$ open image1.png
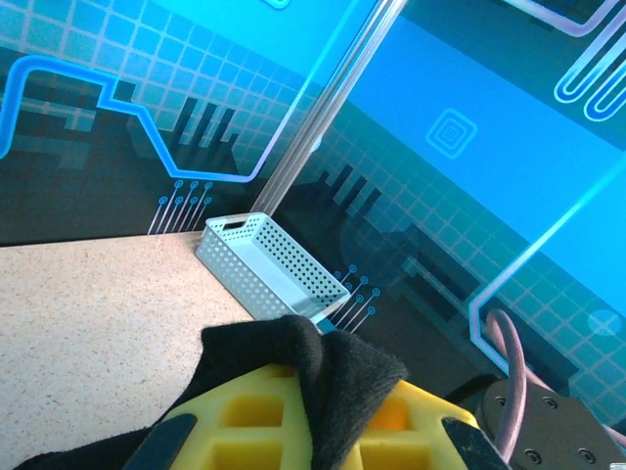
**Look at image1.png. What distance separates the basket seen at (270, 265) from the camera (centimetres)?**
91.4 centimeters

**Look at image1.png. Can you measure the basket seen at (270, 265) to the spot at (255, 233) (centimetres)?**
8.7 centimeters

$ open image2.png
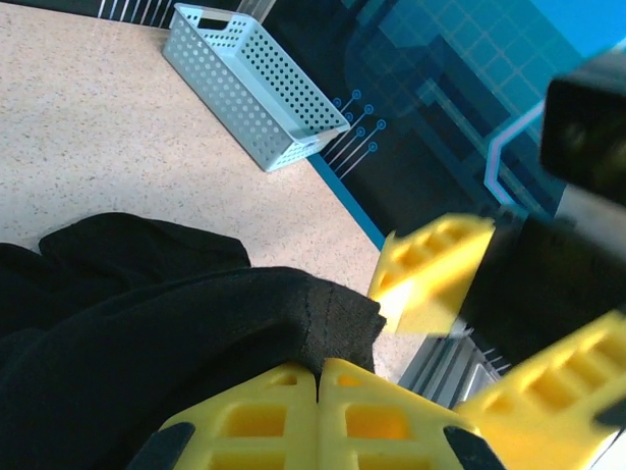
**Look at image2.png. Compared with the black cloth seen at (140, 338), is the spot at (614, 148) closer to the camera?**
No

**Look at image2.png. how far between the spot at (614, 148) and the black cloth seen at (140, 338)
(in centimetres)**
15.4 centimeters

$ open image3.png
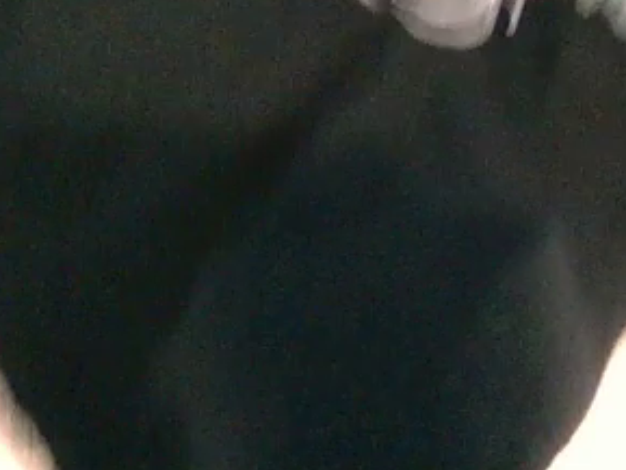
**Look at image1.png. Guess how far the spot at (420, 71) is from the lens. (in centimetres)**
73.5 centimeters

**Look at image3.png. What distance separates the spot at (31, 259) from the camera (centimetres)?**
28.2 centimeters

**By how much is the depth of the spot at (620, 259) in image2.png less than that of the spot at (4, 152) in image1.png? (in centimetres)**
33.6 centimeters

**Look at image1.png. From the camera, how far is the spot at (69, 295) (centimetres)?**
55.3 centimeters

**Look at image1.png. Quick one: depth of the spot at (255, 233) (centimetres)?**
93.6 centimeters

